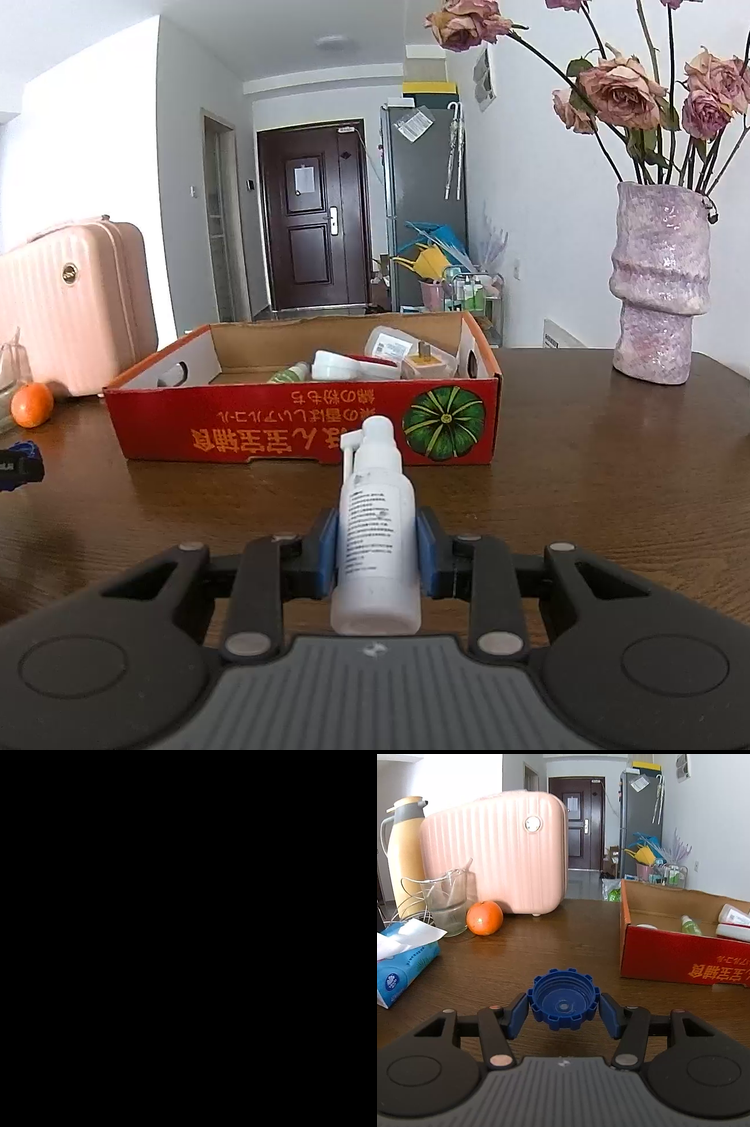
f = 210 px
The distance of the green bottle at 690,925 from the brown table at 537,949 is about 252 millimeters.
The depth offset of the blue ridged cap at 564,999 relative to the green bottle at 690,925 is -160 millimeters.
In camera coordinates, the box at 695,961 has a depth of 210 millimeters.
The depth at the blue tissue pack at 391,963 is 194 millimeters.
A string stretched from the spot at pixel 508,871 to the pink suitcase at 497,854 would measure 37 millimeters.
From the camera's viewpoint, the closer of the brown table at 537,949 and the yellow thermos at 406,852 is the brown table.
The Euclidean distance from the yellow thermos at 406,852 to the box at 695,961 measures 573 millimeters.
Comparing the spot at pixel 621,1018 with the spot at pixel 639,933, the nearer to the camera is the spot at pixel 621,1018.
